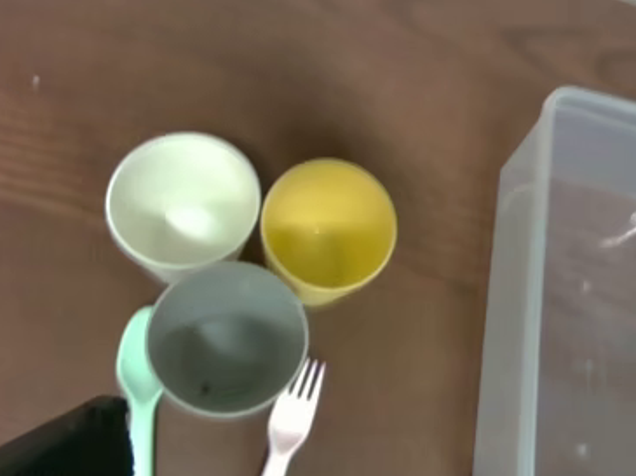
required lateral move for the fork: left
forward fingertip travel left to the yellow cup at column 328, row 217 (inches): 10.8
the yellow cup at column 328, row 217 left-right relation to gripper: left
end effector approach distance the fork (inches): 7.6
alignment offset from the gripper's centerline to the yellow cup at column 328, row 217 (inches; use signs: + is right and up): -1.7, -3.5
